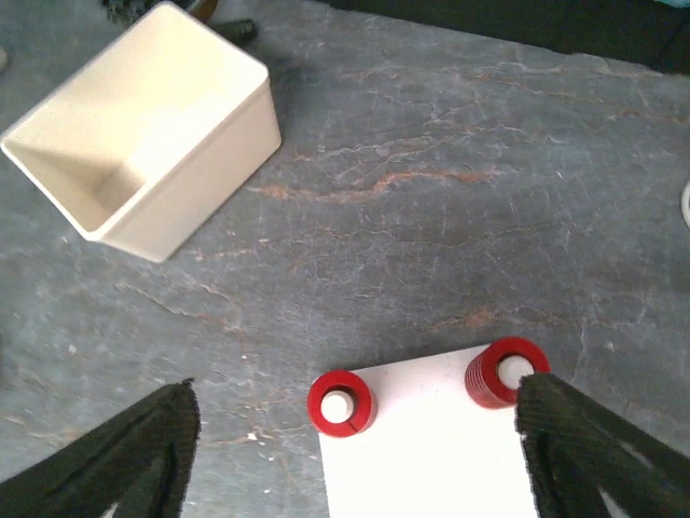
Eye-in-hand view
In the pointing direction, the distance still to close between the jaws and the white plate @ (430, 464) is 7.9 cm.
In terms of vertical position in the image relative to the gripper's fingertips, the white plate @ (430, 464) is further down.
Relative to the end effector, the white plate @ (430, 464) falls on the right.
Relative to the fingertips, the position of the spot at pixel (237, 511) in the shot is lower.
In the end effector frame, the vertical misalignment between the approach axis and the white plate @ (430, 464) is 12.6 cm down.
